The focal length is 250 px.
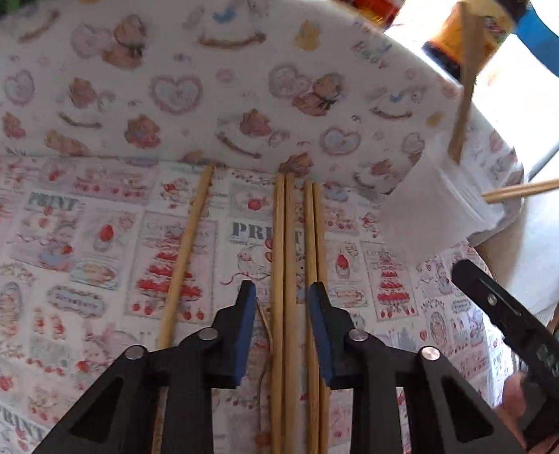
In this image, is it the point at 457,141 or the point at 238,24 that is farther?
the point at 457,141

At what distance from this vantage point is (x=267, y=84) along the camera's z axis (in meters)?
0.14

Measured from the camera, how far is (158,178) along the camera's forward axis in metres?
0.17

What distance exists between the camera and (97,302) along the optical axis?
4.34 inches

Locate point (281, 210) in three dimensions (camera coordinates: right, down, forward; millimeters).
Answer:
(1, -12, 187)

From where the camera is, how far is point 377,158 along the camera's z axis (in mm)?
208

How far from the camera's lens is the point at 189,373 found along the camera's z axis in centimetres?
5.8

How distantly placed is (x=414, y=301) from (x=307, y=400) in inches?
5.22

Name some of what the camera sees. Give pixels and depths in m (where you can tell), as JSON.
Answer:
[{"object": "striped cloth", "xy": [552, 38]}, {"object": "chopsticks", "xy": [279, 317], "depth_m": 0.143}]

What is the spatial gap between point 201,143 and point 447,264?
0.29 m

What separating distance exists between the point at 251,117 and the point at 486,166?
29.3cm

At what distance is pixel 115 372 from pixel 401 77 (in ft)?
0.71

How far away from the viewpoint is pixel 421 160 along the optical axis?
0.570 ft

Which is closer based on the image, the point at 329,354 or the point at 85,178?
the point at 329,354

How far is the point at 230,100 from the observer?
14.4 cm

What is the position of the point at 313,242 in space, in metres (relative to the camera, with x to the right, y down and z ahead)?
(0.025, 0.012, 0.181)

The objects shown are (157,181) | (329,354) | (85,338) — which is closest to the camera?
(329,354)

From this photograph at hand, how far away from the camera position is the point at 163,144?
165mm
